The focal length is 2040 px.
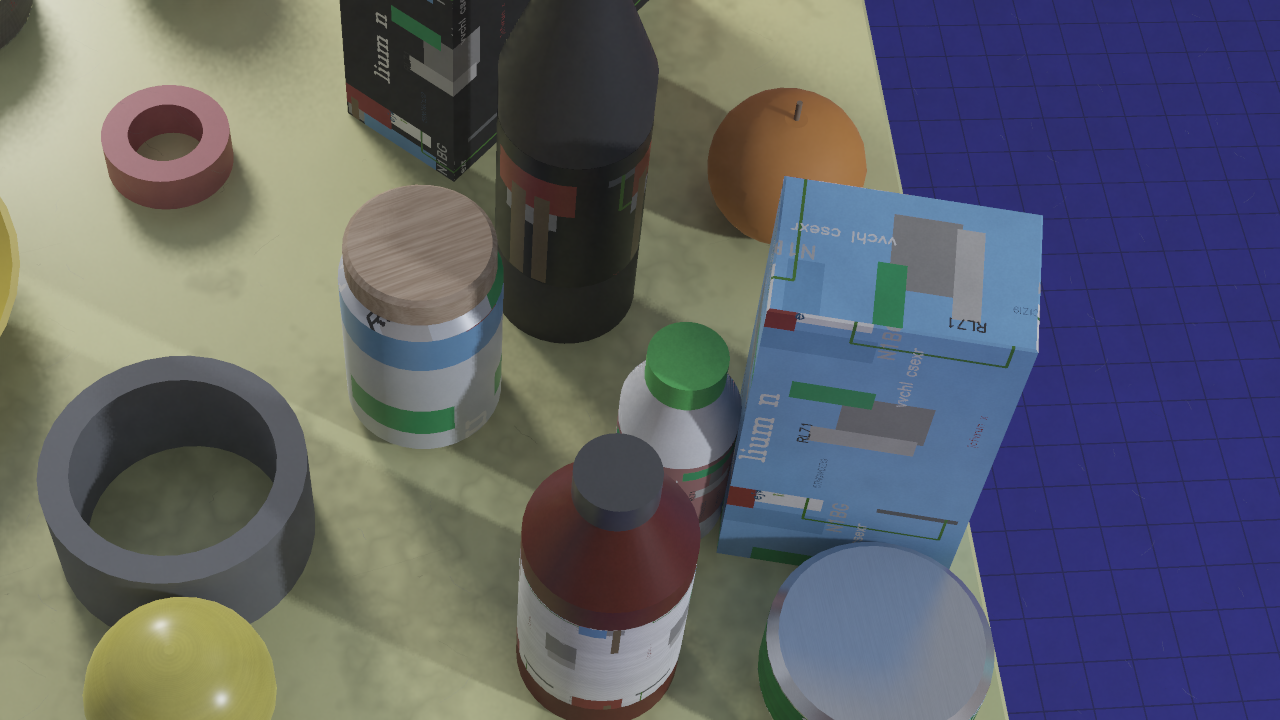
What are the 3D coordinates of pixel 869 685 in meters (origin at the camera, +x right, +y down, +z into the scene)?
(0.083, 0.118, 0.738)

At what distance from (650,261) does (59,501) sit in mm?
274

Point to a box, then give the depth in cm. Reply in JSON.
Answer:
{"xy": [879, 371], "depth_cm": 68.6}

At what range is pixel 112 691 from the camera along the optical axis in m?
0.691

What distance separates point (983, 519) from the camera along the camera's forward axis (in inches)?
66.03

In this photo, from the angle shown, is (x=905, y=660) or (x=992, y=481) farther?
(x=992, y=481)

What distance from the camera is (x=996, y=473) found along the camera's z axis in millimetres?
1703

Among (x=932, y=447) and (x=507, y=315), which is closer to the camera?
(x=932, y=447)

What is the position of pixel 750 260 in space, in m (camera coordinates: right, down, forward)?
(0.048, -0.043, 0.887)

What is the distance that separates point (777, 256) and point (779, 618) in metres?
0.148

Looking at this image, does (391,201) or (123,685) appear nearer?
(123,685)

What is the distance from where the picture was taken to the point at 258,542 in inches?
29.08

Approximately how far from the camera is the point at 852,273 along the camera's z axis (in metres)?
0.677

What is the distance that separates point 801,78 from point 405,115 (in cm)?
19.0

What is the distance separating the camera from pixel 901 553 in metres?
0.770

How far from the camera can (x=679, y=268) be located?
88.2 cm

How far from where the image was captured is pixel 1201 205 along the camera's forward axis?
1883 mm

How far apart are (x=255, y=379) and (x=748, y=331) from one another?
8.38 inches
